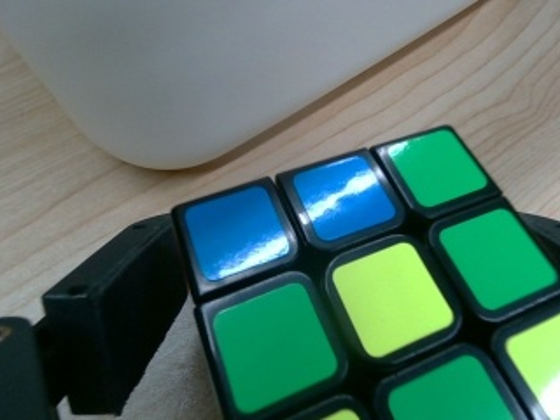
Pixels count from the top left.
Are the camera and the cube seen at <382, 296> separated by more than 2.3cm?
Yes.
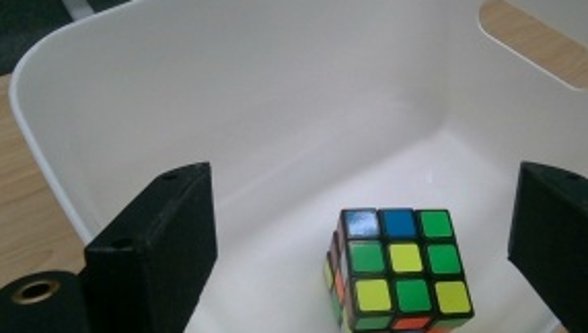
Are the camera and the slot handle seen at <539, 44> separated by more than 20cm?
Yes.
